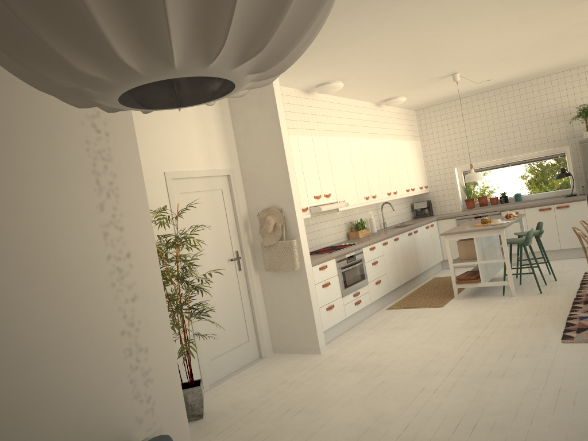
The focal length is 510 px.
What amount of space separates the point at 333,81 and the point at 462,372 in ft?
11.6

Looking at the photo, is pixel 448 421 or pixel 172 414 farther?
pixel 448 421

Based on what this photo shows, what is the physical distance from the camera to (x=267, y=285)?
546 centimetres

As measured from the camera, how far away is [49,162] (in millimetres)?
1828

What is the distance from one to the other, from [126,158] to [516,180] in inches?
317

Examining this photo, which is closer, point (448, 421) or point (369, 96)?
point (448, 421)

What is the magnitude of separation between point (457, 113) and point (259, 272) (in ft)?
17.6

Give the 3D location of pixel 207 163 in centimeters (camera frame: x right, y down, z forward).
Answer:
(-86, -53, 508)

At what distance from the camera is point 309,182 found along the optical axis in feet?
19.7

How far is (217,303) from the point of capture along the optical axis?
16.3ft

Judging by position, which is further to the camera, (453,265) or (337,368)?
(453,265)

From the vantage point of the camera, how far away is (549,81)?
818 cm

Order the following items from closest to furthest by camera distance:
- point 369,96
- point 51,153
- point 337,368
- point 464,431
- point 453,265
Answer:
point 51,153, point 464,431, point 337,368, point 453,265, point 369,96

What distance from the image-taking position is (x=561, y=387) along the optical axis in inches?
135

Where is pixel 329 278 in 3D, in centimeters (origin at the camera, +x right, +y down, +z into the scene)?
(39, 69, 563)

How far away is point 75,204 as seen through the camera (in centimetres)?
189

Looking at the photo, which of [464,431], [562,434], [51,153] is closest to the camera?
[51,153]

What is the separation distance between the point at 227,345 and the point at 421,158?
18.9 feet

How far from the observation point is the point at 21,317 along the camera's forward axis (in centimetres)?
167

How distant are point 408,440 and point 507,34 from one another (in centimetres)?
423

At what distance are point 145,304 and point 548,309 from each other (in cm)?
463

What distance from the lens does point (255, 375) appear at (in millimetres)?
4865

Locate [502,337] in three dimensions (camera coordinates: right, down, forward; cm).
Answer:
(192, 111, 469)
